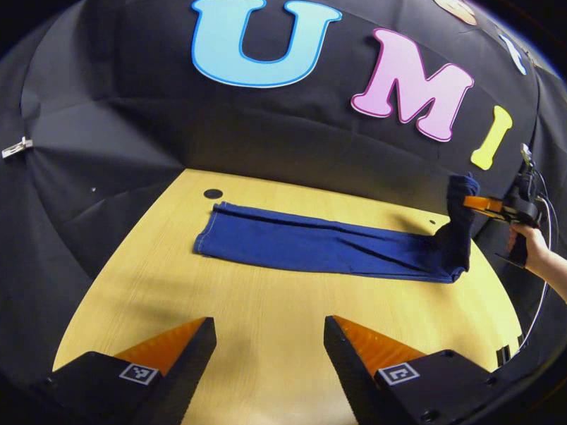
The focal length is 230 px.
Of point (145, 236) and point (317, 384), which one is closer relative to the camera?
point (317, 384)

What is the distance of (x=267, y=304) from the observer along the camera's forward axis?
1.085 feet

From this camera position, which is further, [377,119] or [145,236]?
[377,119]

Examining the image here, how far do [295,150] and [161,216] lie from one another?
40.1 cm

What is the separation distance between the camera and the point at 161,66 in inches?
14.91

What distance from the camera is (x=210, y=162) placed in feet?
2.05

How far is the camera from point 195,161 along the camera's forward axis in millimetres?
618

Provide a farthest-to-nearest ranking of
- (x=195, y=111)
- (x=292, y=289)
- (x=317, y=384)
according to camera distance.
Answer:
1. (x=195, y=111)
2. (x=292, y=289)
3. (x=317, y=384)

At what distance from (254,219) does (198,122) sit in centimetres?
32.8

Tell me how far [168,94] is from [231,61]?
0.605 feet

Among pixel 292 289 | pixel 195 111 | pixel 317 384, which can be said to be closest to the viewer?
pixel 317 384

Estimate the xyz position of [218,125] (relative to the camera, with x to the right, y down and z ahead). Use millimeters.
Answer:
(-166, -259, 534)

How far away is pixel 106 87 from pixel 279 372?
0.81 m

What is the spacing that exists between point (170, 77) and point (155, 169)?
0.32m

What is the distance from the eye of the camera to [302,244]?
1.569 feet

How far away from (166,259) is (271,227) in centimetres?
23.9

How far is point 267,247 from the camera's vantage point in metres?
0.45

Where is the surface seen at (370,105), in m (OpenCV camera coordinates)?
(0.231, -0.319, 0.500)

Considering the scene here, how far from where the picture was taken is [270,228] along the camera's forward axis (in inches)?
19.73

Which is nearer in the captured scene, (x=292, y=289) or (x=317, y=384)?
(x=317, y=384)

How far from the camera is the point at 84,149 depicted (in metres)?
0.41

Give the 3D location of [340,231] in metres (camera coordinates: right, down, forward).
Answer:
(0.144, 0.053, 0.547)

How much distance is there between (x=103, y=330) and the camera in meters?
0.20
